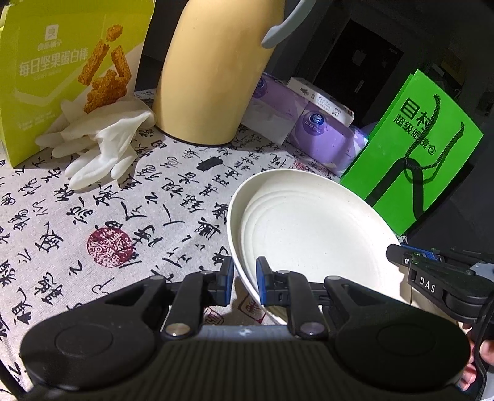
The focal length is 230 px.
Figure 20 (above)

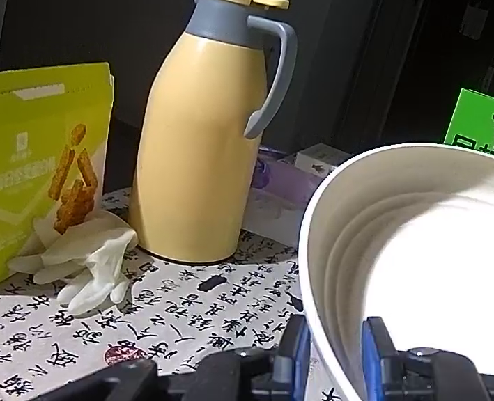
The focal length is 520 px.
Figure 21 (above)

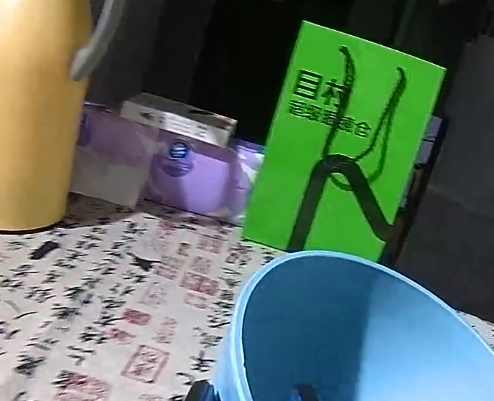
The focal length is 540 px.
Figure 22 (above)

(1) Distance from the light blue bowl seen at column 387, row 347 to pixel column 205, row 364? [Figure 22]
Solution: 19.5 centimetres
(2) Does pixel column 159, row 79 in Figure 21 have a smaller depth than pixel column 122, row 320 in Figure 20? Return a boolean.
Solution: false
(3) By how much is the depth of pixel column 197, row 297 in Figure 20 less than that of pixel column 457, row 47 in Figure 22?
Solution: 294.6 centimetres
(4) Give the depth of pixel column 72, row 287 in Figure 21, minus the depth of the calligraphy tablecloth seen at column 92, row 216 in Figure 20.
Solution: 31.5 centimetres
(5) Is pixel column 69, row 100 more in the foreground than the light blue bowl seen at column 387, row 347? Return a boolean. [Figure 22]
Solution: false
